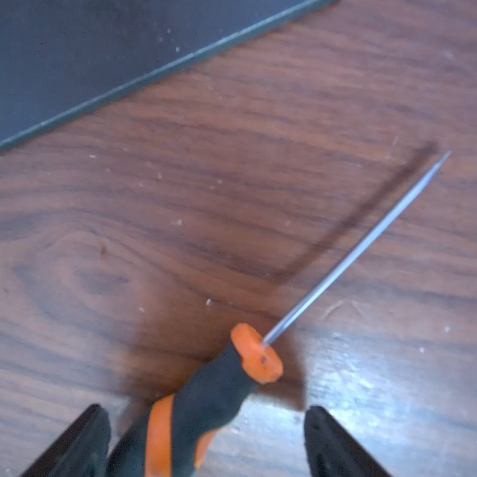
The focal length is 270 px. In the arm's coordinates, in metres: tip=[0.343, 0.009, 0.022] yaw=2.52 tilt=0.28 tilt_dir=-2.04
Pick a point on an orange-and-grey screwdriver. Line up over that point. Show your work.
Orange-and-grey screwdriver: pixel (163, 444)
Going straight down, the gripper lands at: (202, 408)
Error right in the picture ≈ -0.012 m
Error up in the picture ≈ -0.002 m
Picture right, in the arm's axes = (cos(yaw), sin(yaw)) = (cos(2.52), sin(2.52)) = (-0.813, 0.582)
Picture up, in the arm's axes = (-sin(yaw), cos(yaw)) = (-0.582, -0.813)
Move = error right × picture right + error up × picture up = -0.012 × (-0.813, 0.582) + (-0.002) × (-0.582, -0.813) = (0.011, -0.005) m
Goal = tip + move = (0.343, 0.009) + (0.011, -0.005) = (0.354, 0.004) m
Distance to move = √(0.011² + (-0.005)²) = 0.012 m
Lined up before moving (within 0.02 m)? 0.012 < 0.02, so yes
